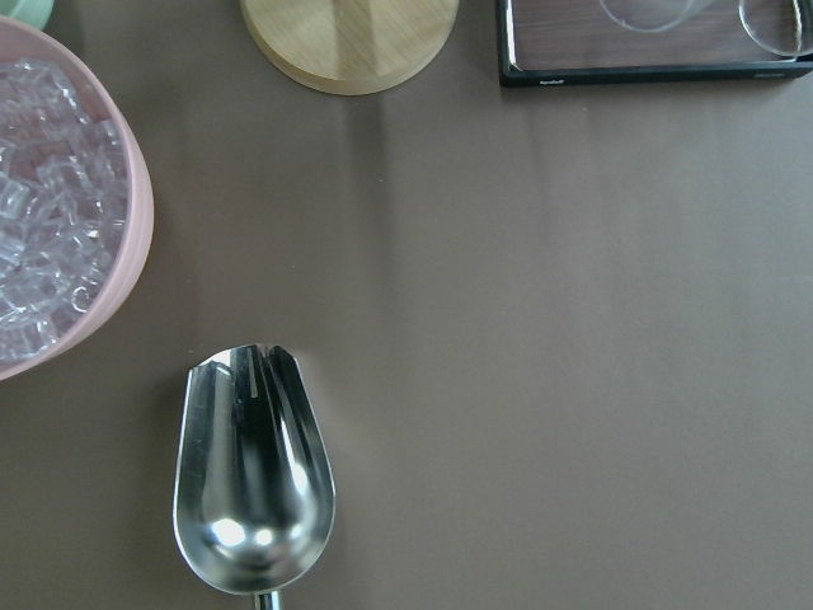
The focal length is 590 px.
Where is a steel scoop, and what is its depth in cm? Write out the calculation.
Position in the image: (252, 488)
Opposite edges: (175, 477), (332, 477)
Span in the image = 332 - 175 = 157 px
Real span ≈ 9.5 cm
Distance from the camera = focal length · real span / span in the image = 590 · 9.5 / 157 = 35.7 cm
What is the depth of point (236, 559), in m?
0.353
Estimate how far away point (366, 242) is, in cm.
39.7
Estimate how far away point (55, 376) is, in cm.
39.1
